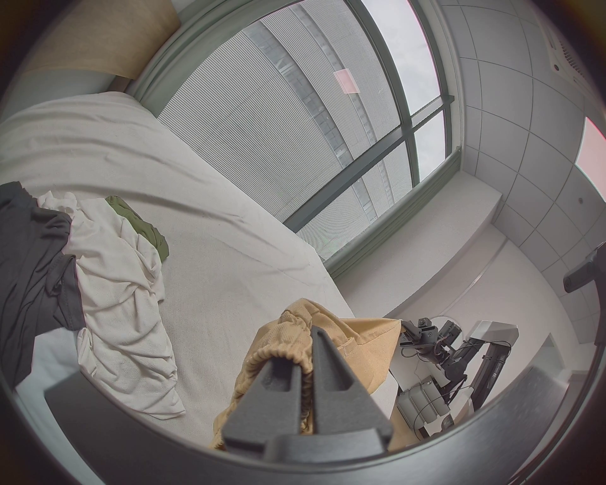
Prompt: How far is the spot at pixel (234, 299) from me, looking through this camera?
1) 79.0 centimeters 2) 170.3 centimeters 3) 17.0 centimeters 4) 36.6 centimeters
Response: 4)

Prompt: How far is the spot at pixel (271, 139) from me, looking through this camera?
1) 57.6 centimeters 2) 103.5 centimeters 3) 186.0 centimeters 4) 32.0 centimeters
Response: 2)

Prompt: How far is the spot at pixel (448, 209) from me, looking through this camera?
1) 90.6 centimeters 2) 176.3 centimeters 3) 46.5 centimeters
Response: 2)

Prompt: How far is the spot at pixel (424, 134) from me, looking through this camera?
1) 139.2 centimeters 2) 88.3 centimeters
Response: 1)

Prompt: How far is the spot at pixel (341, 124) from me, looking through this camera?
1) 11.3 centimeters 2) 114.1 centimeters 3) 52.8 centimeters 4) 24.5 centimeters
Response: 2)

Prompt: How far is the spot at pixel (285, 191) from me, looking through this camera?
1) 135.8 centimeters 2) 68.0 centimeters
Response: 1)

